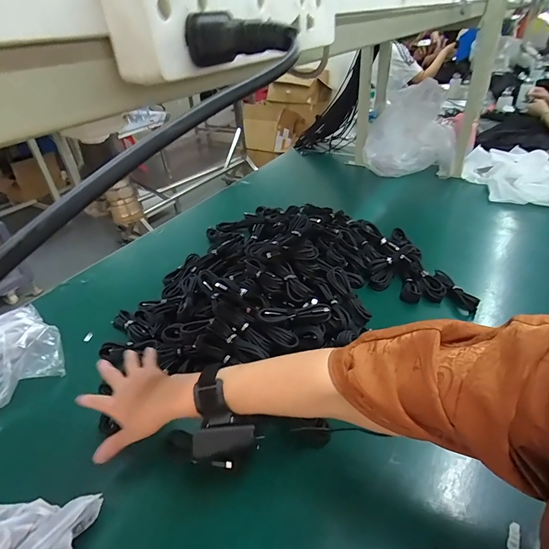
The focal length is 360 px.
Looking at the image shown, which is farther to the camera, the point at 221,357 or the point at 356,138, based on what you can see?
the point at 356,138

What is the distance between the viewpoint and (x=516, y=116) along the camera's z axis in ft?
5.198

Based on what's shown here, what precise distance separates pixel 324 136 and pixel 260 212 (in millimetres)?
658

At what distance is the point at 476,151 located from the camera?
3.732 feet

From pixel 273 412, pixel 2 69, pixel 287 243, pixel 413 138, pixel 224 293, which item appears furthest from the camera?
pixel 413 138

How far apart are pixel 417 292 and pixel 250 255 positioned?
32.8 centimetres

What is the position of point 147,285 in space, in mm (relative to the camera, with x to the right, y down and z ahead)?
(-356, 32, 1007)

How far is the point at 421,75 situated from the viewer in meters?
2.245

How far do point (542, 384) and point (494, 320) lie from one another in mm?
466

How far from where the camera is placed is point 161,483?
48.2cm

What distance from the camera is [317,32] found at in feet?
0.773

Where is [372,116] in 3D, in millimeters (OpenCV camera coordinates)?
(353, -570, 1291)

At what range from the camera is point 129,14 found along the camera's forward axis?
140 mm

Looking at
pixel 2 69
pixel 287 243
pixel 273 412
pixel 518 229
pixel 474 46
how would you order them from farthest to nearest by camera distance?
1. pixel 474 46
2. pixel 518 229
3. pixel 287 243
4. pixel 273 412
5. pixel 2 69

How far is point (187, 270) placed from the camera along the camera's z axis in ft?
2.657

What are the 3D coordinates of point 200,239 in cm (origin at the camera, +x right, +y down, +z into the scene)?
(-24.3, -11.5, 116.9)

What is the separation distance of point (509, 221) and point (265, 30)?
0.985 metres

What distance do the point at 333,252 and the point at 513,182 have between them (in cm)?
70.6

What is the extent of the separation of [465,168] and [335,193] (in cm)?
42.7

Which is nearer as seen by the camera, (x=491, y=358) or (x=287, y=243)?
(x=491, y=358)

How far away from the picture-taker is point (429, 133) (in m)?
1.216

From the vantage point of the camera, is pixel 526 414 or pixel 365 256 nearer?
pixel 526 414

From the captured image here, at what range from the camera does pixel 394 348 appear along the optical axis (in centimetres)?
32.1
